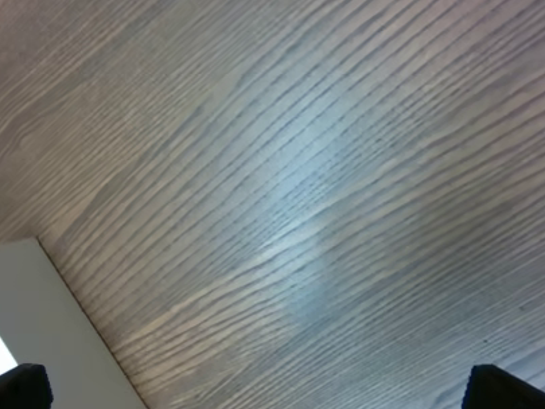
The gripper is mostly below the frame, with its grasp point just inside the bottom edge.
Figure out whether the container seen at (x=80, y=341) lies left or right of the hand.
Easy: left.
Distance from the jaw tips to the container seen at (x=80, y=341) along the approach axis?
About 221 mm.
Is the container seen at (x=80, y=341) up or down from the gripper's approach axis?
It's down in the gripper's frame.
